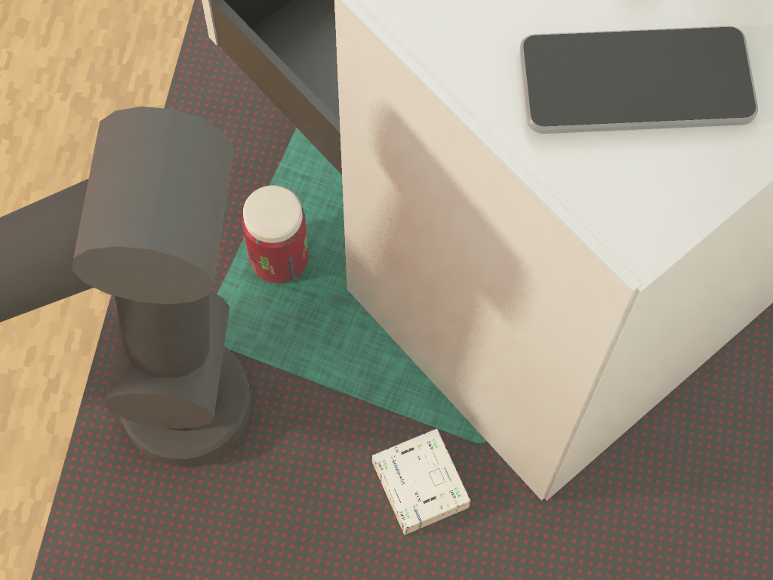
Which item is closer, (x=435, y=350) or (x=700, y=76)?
(x=700, y=76)

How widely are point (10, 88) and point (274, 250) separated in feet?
3.487

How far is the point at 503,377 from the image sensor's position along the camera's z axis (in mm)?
1265

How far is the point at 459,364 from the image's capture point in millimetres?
1352

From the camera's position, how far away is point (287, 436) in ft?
4.756

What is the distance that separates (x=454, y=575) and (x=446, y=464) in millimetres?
109

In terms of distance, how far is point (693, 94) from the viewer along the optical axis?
3.189ft

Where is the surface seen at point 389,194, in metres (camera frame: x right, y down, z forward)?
(0.002, -0.081, 1.198)

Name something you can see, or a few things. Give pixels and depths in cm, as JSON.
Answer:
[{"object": "box", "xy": [420, 481], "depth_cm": 140.4}]

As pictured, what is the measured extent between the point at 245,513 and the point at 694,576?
45.0 centimetres

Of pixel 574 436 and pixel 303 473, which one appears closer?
pixel 574 436

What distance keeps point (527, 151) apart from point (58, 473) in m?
1.299

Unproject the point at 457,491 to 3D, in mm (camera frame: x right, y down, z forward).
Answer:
(71, 199, 1401)

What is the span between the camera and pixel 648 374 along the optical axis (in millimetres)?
1253

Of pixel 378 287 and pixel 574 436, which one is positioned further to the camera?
pixel 378 287

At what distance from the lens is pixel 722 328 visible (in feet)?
4.503

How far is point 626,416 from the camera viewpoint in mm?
1362

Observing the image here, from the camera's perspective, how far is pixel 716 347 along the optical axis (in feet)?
4.792
